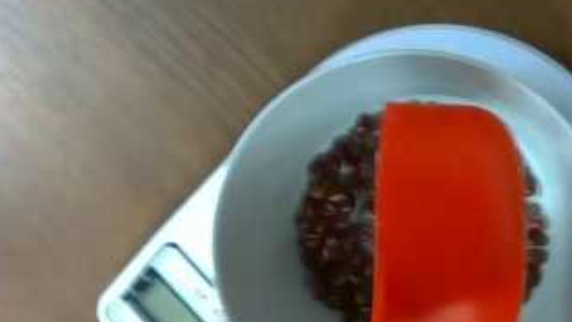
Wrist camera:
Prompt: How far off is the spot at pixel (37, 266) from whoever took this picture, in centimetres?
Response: 31.3 cm

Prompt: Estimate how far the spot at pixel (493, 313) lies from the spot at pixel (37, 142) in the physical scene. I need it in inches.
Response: 10.0 in

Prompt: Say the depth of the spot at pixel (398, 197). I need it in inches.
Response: 4.5 in

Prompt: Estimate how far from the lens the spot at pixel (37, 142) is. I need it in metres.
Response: 0.307 m

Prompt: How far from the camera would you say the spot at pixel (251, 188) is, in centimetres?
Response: 19.6 cm

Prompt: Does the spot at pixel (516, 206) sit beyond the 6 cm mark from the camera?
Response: yes

